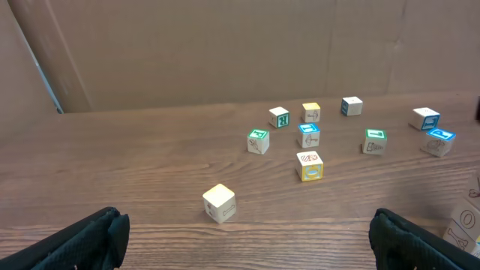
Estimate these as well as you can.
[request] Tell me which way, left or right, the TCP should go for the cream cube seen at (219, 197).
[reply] Left, judging by the image.
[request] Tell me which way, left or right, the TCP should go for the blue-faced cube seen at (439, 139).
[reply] Right, judging by the image.
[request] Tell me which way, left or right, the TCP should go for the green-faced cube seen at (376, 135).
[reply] Right, judging by the image.
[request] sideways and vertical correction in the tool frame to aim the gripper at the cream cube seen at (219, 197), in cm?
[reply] The alignment correction needed for the cream cube seen at (219, 197) in the gripper's own frame is 2.6 cm left and 12.5 cm down.
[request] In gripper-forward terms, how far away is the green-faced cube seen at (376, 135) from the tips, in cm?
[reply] 27.6 cm or so.
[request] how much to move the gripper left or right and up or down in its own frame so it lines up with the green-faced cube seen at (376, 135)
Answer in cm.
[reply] Shift 21.5 cm right and 9.6 cm down.
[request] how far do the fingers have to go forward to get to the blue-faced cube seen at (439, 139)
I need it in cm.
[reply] About 25.7 cm.
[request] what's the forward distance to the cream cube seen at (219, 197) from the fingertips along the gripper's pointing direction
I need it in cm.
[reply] Around 16.3 cm forward.
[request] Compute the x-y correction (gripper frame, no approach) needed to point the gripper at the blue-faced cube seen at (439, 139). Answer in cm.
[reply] Move the gripper 30.2 cm right and 9.3 cm down.
